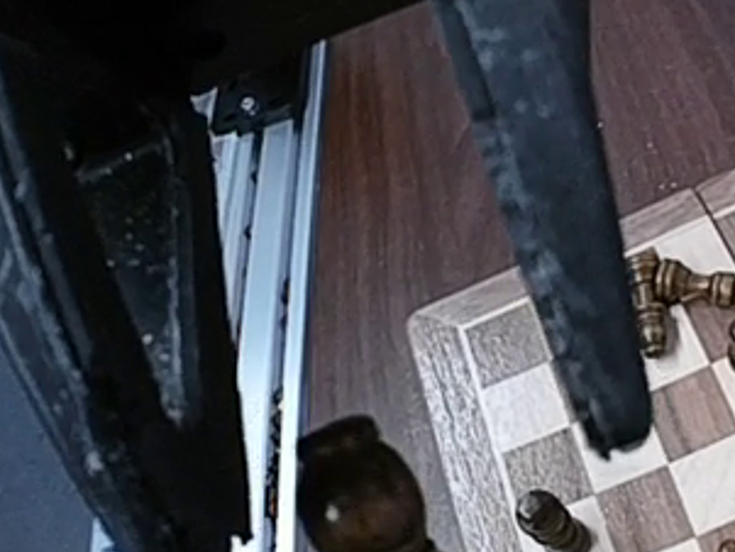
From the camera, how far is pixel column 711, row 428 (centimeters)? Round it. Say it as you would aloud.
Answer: twenty-nine centimetres
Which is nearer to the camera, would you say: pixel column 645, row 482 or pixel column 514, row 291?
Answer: pixel column 645, row 482
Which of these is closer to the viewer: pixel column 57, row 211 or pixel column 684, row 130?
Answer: pixel column 57, row 211
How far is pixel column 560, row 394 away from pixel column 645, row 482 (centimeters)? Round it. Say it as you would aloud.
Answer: five centimetres
